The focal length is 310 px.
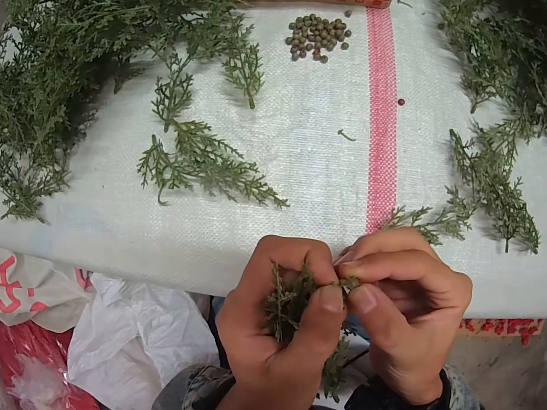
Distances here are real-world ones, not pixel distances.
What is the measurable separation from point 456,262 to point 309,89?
228mm

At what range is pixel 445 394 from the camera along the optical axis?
198 millimetres

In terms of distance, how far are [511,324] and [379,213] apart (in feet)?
4.05

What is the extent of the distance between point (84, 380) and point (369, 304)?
0.81 m

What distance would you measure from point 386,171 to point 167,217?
0.22m

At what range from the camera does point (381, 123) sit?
0.28 m

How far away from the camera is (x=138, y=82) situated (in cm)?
29.4

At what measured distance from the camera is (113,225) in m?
0.29

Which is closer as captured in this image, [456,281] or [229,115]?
[456,281]

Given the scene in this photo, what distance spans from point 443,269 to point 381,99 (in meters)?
0.19

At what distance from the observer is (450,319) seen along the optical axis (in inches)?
6.33

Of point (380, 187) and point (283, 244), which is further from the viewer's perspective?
point (380, 187)

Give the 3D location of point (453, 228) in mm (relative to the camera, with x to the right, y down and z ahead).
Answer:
(176, 20, 263)

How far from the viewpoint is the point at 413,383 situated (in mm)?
161

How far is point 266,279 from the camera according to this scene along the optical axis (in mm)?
152

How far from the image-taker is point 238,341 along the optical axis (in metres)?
0.15

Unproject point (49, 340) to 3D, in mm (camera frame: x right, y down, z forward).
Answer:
(-856, 492, 852)

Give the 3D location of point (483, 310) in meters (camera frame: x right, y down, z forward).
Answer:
(0.235, 0.113, 0.271)

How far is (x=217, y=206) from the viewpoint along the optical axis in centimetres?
28.5

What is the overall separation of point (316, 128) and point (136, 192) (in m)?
0.19
